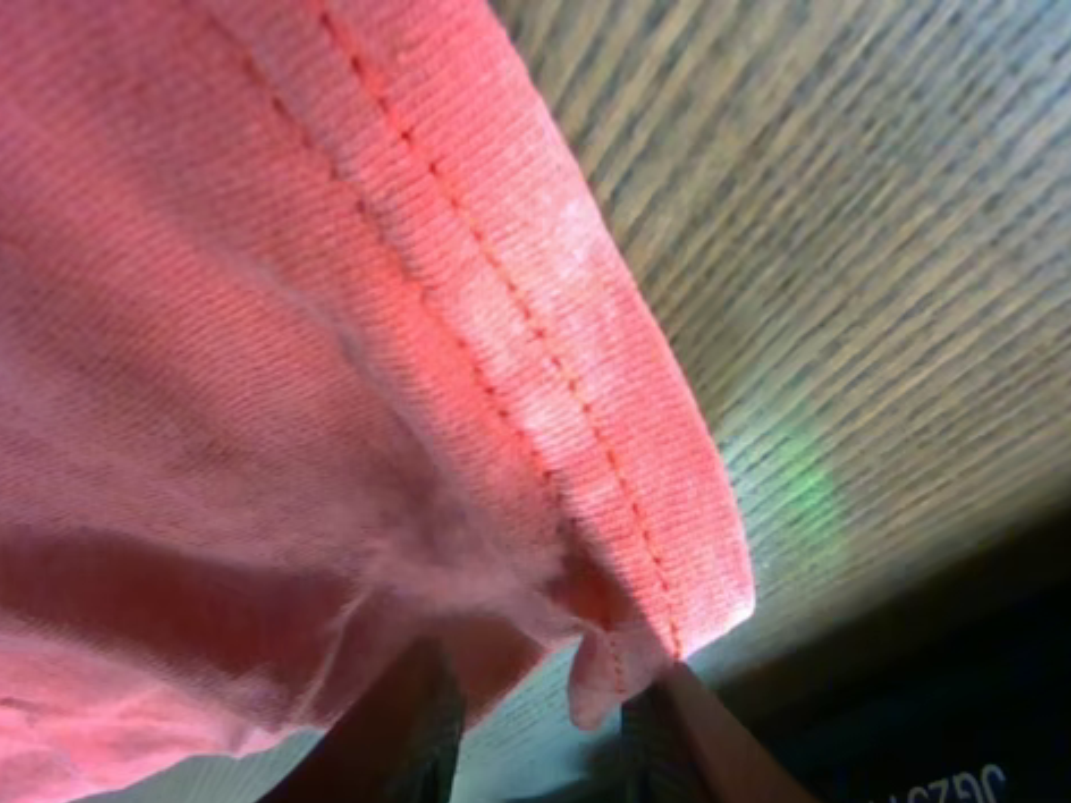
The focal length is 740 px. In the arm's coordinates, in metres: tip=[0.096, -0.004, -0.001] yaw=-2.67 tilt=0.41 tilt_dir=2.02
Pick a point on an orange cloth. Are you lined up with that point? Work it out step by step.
Orange cloth: at (257, 420)
Spot straight below the gripper: (535, 623)
Error right in the picture ≈ -0.028 m
Error up in the picture ≈ 0.038 m
Picture right, in the arm's axes = (cos(yaw), sin(yaw)) = (cos(-2.67), sin(-2.67)) = (-0.891, -0.454)
Picture up, in the arm's axes = (-sin(yaw), cos(yaw)) = (0.454, -0.891)
Move = error right × picture right + error up × picture up = -0.028 × (-0.891, -0.454) + 0.038 × (0.454, -0.891) = (0.042, -0.021) m
New position = tip + move = (0.096, -0.004) + (0.042, -0.021) = (0.138, -0.025) m
Length of the move = √(0.042² + (-0.021)²) = 0.047 m
Lined up (within 0.02 m)? 0.047 ≥ 0.02, so no
